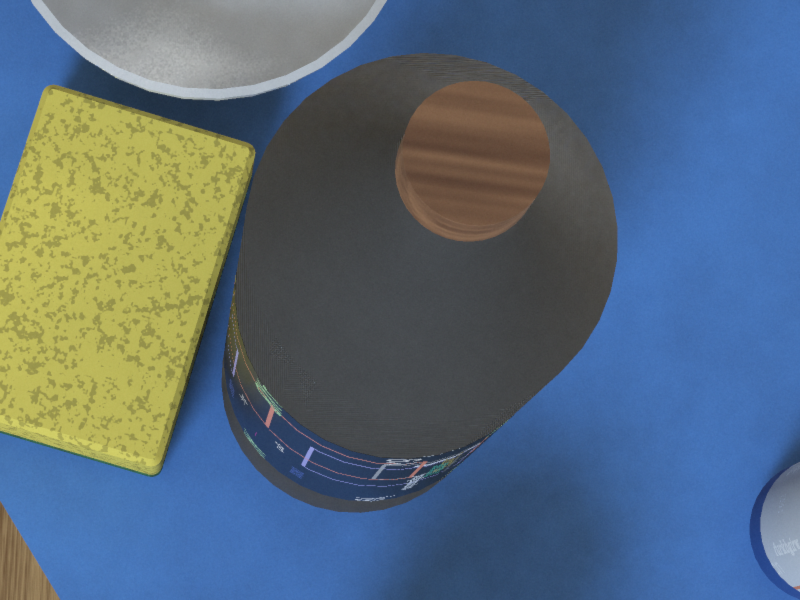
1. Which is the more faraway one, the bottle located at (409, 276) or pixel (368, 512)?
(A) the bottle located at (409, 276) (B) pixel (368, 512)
(B) pixel (368, 512)
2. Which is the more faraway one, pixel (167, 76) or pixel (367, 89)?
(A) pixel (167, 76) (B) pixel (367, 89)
(A) pixel (167, 76)
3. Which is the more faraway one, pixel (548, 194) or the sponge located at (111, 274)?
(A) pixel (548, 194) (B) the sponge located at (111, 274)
(B) the sponge located at (111, 274)
